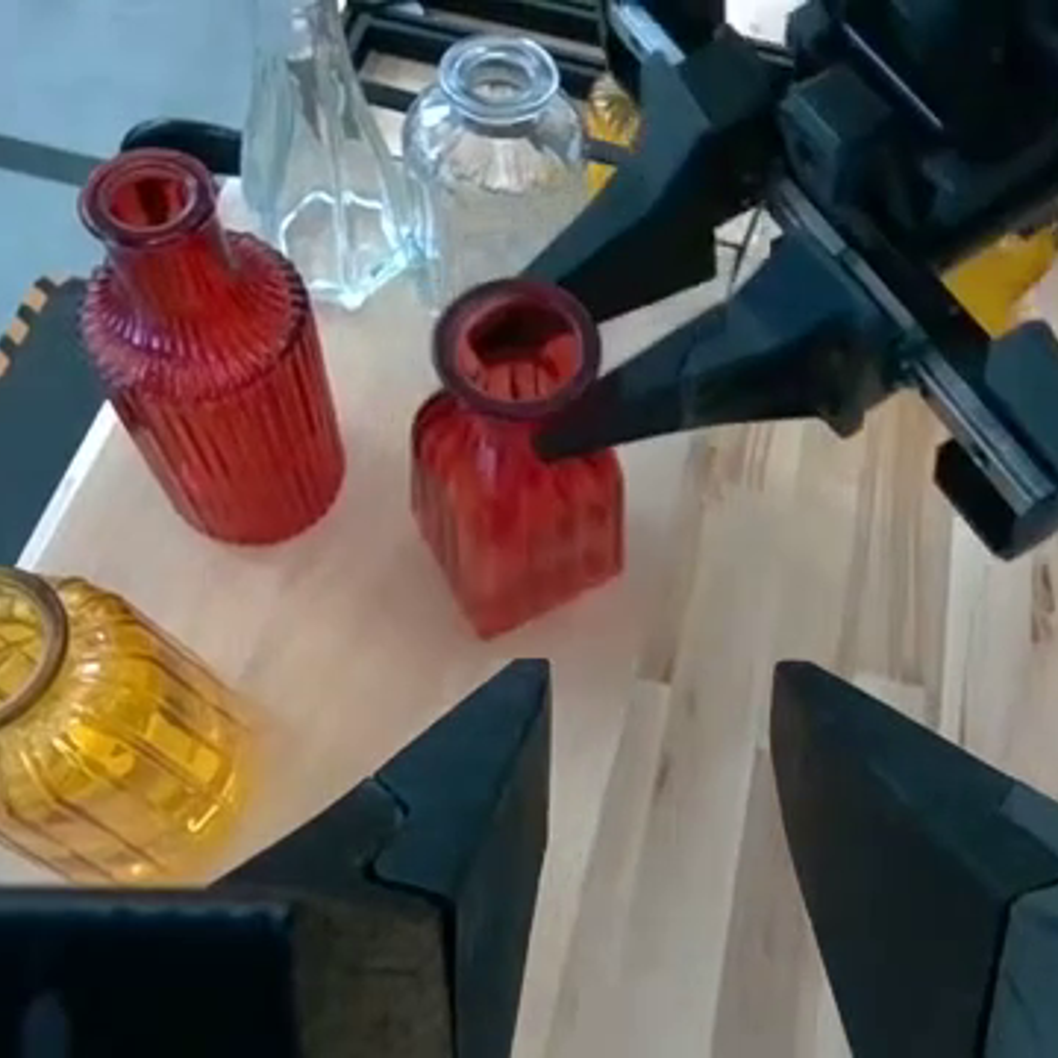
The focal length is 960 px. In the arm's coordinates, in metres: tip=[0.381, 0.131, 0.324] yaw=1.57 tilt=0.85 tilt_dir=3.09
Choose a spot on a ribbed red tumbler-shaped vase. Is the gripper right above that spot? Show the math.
Ribbed red tumbler-shaped vase: at (201, 318)
Spot straight below the gripper: (567, 957)
Gap right in the image ≈ -0.101 m
Gap up in the image ≈ 0.122 m
Image right, in the arm's axes = (cos(yaw), sin(yaw)) = (cos(1.57), sin(1.57)) = (0.001, 1.000)
Image up, in the arm's axes = (-sin(yaw), cos(yaw)) = (-1.000, 0.001)
Move = gap right × image right + gap up × image up = -0.101 × (0.001, 1.000) + 0.122 × (-1.000, 0.001) = (-0.122, -0.101) m
New position = tip + move = (0.381, 0.131) + (-0.122, -0.101) = (0.259, 0.030) m
Length of the move = √((-0.122)² + (-0.101)²) = 0.158 m
Lined up (within 0.02 m)? 0.158 ≥ 0.02, so no
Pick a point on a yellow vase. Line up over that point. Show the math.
Yellow vase: at (69, 733)
Spot straight below the gripper: (567, 957)
Gap right in the image ≈ -0.113 m
Gap up in the image ≈ 0.022 m
Image right, in the arm's axes = (cos(yaw), sin(yaw)) = (cos(1.57), sin(1.57)) = (0.001, 1.000)
Image up, in the arm's axes = (-sin(yaw), cos(yaw)) = (-1.000, 0.001)
Move = gap right × image right + gap up × image up = -0.113 × (0.001, 1.000) + 0.022 × (-1.000, 0.001) = (-0.022, -0.113) m
New position = tip + move = (0.381, 0.131) + (-0.022, -0.113) = (0.359, 0.018) m
Length of the move = √((-0.022)² + (-0.113)²) = 0.115 m
Lined up before the move (within 0.02 m)? 0.115 ≥ 0.02, so no
